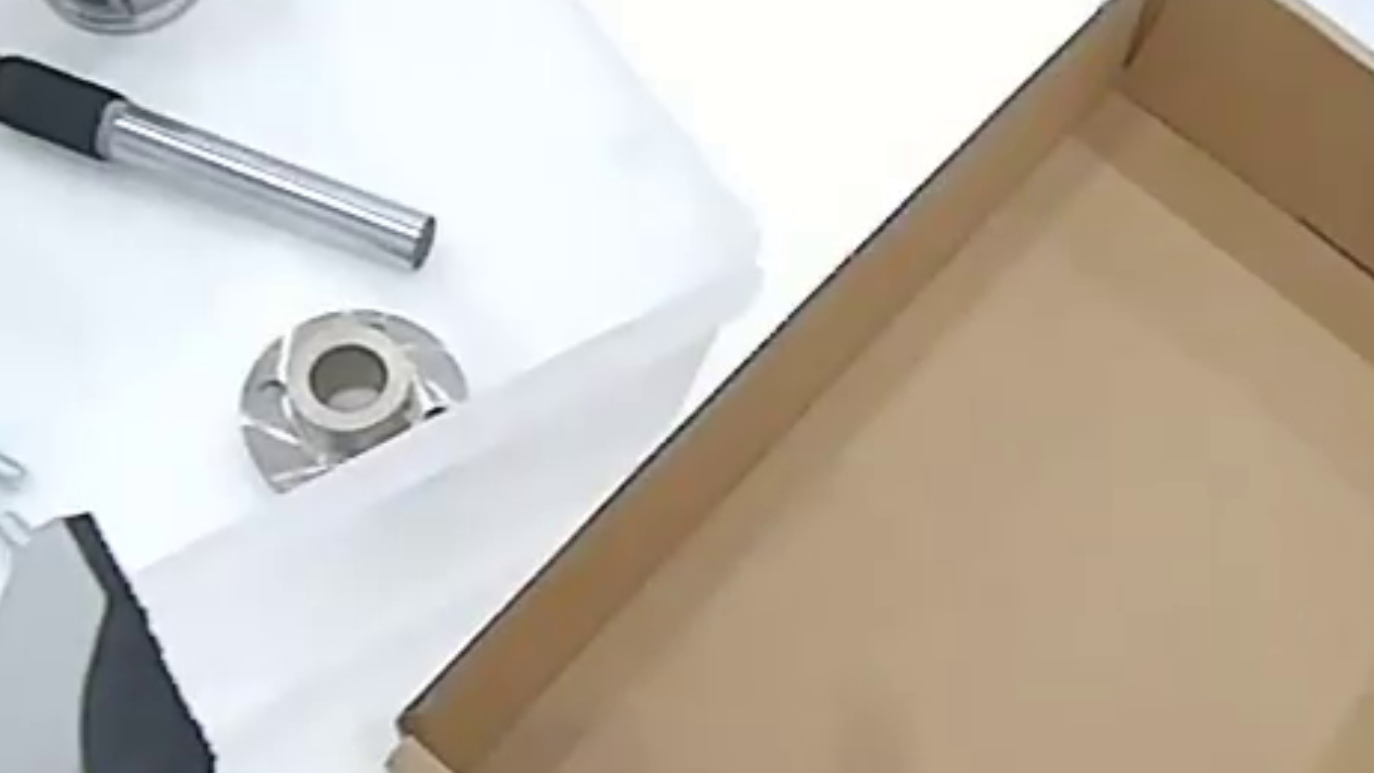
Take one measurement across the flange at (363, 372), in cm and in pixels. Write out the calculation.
Actual size ≈ 4.9 cm
Endpoints: (242, 436), (432, 336)
Size in the image = √((432 − 242)² + (436 − 336)²) = 215 px
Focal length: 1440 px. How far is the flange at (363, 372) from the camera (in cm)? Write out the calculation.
Distance = focal length × actual size / size in the image = 1440 × 4.9 / 215 = 32.8 cm
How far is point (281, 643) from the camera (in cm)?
32.4
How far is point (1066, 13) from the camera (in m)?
0.463
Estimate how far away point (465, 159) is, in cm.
39.2
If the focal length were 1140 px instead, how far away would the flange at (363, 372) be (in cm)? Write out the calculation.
Distance = focal length × actual size / size in the image = 1140 × 4.9 / 215 = 26.0 cm
